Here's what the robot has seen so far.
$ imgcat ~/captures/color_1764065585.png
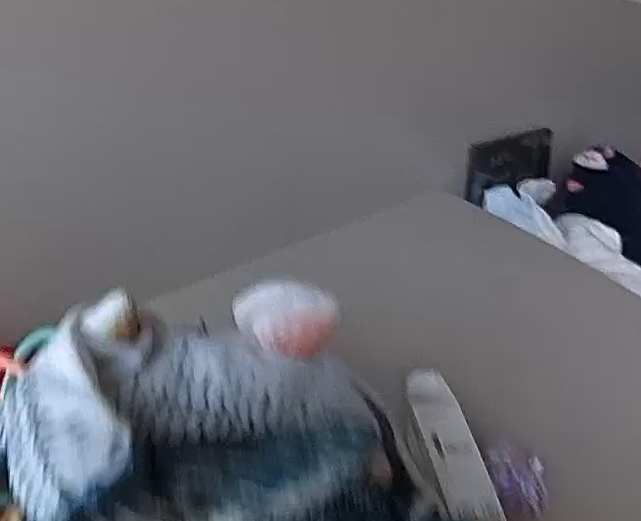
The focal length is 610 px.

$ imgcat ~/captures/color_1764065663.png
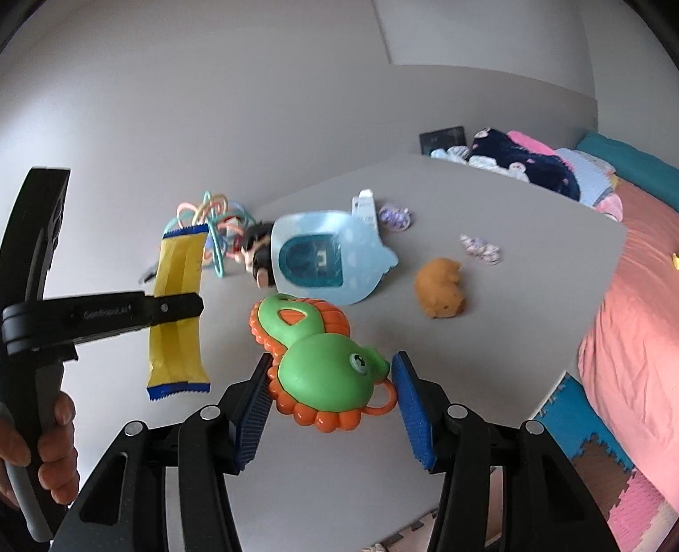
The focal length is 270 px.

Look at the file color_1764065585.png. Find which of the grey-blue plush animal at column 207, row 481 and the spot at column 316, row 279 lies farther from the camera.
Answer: The spot at column 316, row 279, it's more distant.
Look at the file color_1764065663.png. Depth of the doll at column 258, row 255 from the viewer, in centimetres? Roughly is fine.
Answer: It's about 24 cm away.
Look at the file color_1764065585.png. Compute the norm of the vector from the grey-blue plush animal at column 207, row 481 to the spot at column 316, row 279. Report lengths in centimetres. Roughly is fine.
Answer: The distance is about 28 cm.
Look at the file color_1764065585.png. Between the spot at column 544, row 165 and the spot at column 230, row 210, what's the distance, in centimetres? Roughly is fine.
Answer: It's about 39 cm.
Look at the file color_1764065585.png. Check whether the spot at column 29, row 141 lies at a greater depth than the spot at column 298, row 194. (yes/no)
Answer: no
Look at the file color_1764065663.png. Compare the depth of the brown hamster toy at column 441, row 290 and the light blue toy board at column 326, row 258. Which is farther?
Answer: The farther one is the light blue toy board.
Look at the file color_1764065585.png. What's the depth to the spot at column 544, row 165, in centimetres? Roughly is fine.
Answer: I'd estimate 60 cm.
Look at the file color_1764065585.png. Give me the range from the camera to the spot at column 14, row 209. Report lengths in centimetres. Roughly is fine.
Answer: It's about 25 cm away.
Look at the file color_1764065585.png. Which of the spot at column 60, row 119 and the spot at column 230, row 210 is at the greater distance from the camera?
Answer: It would be the spot at column 230, row 210.
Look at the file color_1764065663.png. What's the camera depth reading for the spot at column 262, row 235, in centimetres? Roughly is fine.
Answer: 26 cm from the camera.
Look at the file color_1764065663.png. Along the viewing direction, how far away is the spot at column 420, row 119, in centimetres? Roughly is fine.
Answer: The spot at column 420, row 119 sits about 54 cm away.
